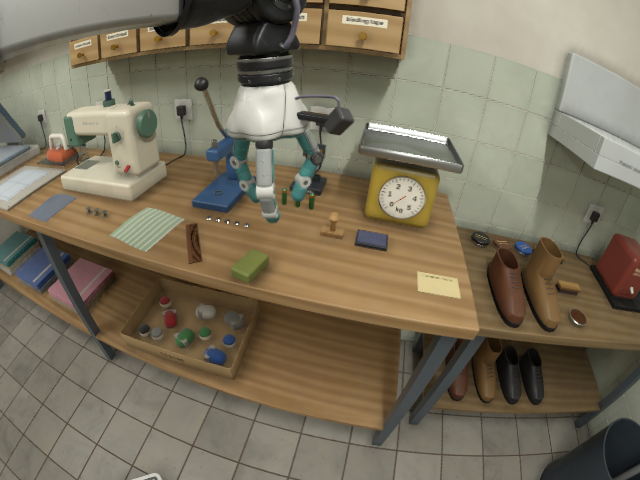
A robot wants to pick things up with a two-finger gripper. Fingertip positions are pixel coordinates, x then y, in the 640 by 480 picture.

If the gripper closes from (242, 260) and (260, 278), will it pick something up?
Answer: Yes

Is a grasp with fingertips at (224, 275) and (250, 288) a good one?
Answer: No

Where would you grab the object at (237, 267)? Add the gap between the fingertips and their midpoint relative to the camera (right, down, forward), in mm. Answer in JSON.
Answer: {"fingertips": [[230, 265], [263, 280]], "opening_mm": 88, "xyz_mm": [-154, 69, 646]}

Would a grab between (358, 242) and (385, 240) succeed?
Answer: No

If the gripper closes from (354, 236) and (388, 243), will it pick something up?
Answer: Yes

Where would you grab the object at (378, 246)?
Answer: [[353, 237], [388, 245]]

